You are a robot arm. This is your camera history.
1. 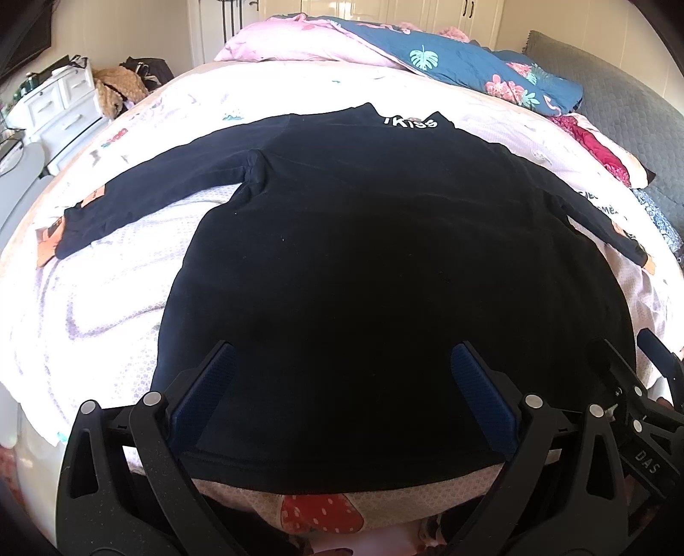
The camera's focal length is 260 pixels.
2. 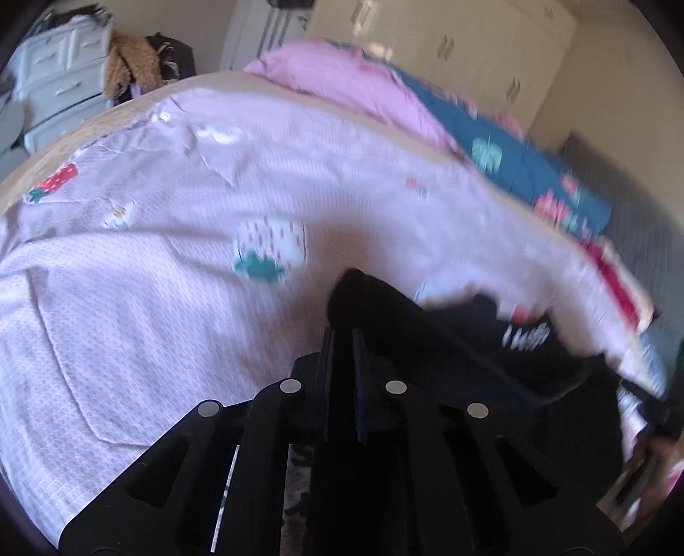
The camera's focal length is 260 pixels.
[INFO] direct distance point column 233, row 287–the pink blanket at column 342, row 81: 88.0cm.
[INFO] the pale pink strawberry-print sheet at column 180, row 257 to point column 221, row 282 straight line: 3.3cm.
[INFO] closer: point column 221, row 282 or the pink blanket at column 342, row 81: Point column 221, row 282.
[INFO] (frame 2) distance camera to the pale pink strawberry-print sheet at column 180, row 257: 14.6cm.
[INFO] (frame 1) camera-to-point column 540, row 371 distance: 13.5cm.
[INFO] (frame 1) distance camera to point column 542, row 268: 18.6cm.
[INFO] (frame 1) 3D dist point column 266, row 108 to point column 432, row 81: 71.4cm.
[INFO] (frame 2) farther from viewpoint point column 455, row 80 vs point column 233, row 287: Point column 455, row 80.
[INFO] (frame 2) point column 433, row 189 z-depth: 41.4cm.
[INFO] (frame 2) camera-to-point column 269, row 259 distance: 18.7cm.
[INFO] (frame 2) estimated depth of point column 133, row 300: 12.6cm.
